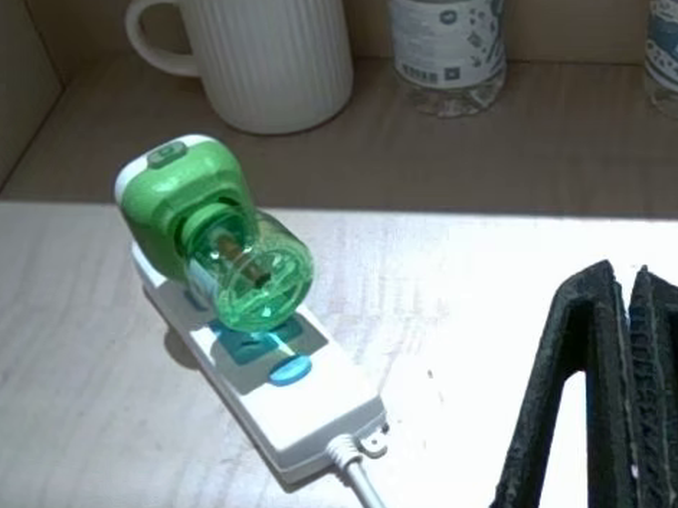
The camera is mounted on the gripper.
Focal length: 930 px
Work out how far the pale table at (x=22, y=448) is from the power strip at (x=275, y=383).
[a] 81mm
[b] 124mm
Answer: [b] 124mm
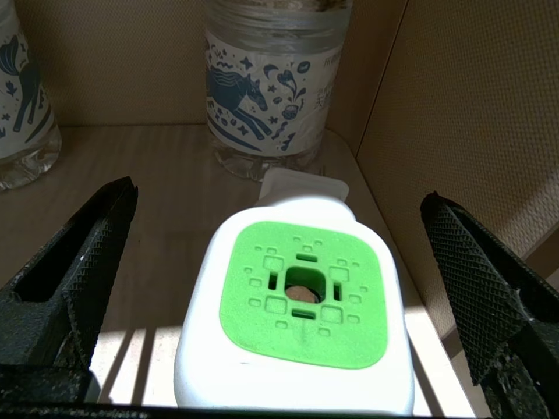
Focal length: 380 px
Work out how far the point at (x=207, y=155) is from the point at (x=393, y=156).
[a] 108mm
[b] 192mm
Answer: [a] 108mm
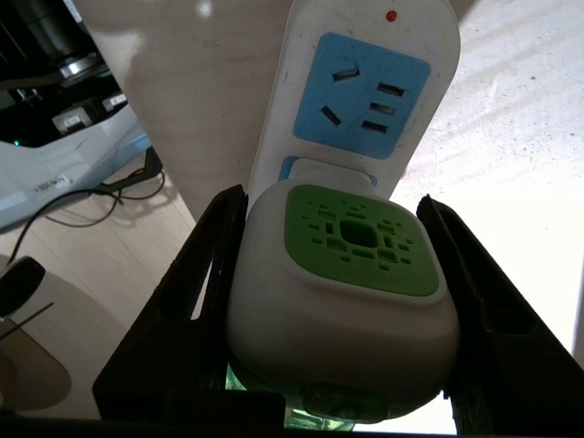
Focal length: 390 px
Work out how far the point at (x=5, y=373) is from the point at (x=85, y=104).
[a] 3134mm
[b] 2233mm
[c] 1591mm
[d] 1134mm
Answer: [d] 1134mm
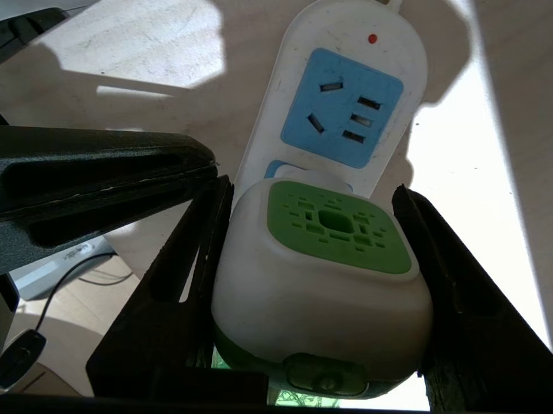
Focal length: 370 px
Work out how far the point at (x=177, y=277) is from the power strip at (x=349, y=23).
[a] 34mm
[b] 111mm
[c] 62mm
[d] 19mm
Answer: [b] 111mm
